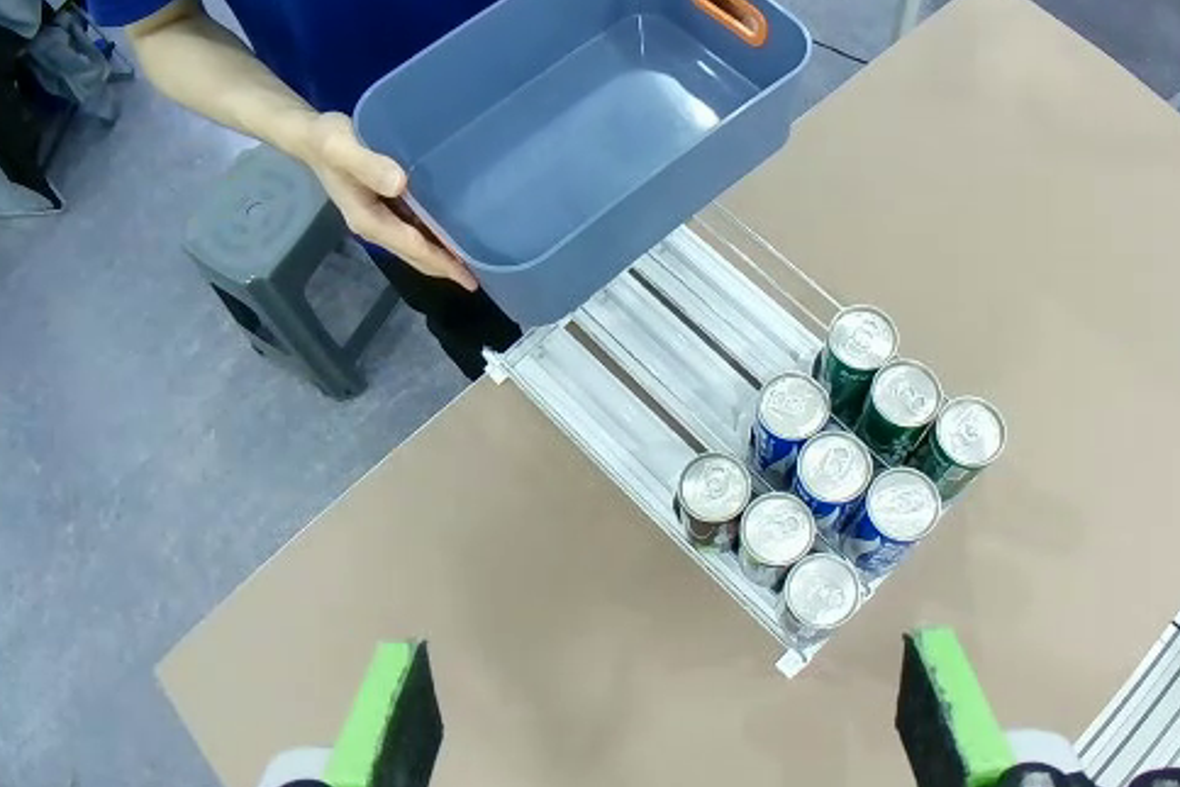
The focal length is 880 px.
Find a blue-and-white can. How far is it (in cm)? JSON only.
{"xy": [900, 510], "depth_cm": 57.8}
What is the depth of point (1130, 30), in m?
2.07
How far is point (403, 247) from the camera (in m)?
0.56
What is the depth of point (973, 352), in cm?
76.8
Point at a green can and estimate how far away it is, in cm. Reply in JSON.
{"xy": [864, 335], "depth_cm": 54.2}
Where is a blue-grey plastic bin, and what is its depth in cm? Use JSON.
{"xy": [586, 113], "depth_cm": 64.8}
